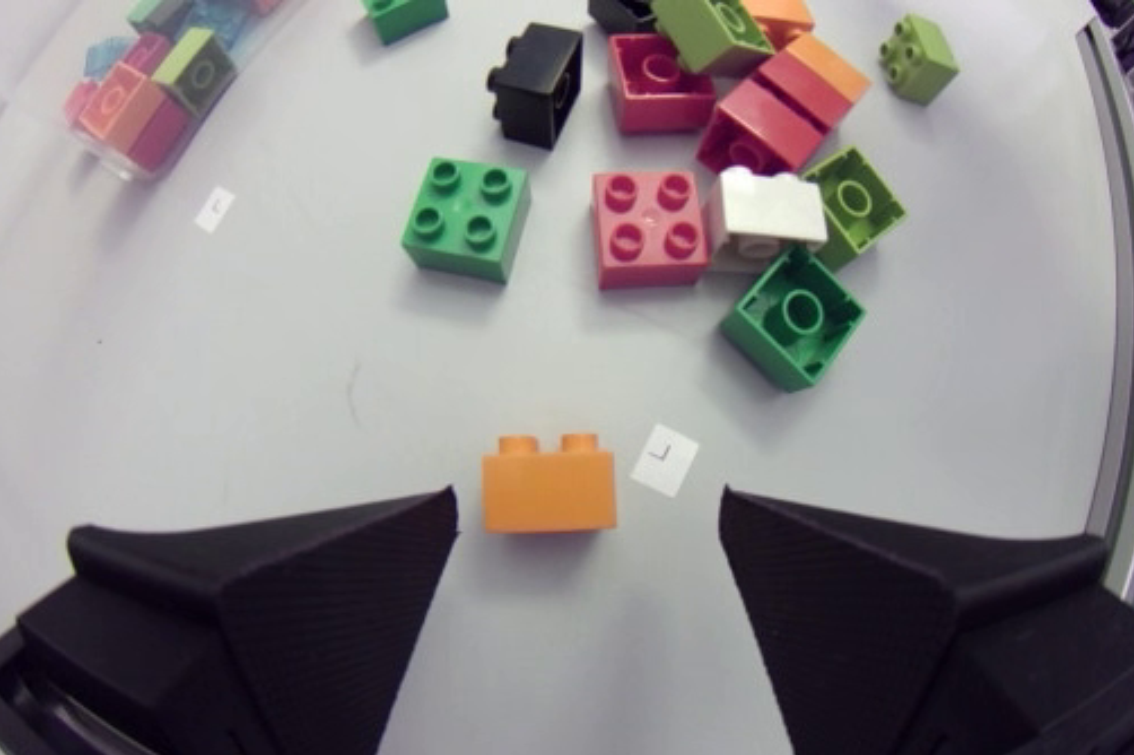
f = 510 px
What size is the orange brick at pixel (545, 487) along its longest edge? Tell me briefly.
It comes to about 3.1 centimetres.
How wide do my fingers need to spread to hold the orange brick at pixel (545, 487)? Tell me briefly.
That'd be about 1.9 centimetres.
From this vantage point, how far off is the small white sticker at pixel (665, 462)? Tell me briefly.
I'd say 15.2 centimetres.
